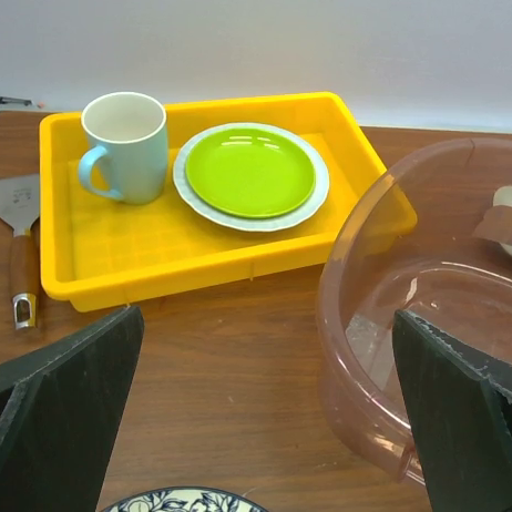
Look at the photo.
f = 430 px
Q1. From the camera's view, does the yellow tray @ (111,252) sit to the right or to the left of the blue floral plate @ (195,494)?
1. left 2. right
A1. 1. left

Q2. Does the pale mug need moving right or left to be centred horizontally in the frame?
1. left 2. right
A2. 2. right

Q3. which way do i move the gripper sideways to line up with the lime-green plate @ (252,173)?
1. left 2. right
A3. 1. left

Q4. Depth relative to the camera, the lime-green plate @ (252,173) vs the blue floral plate @ (195,494): closer or farther?
1. farther 2. closer
A4. 1. farther

Q5. Using the blue floral plate @ (195,494) as the origin, is the lime-green plate @ (252,173) up or down along the image's vertical axis?
1. up 2. down
A5. 1. up

Q6. Destination is the pale mug. Moving the blue floral plate @ (195,494) there: closer to the camera or farther from the camera?
1. farther 2. closer
A6. 1. farther

Q7. To reach the blue floral plate @ (195,494), which vertical direction in the picture must the yellow tray @ (111,252) travel?
1. up 2. down
A7. 2. down

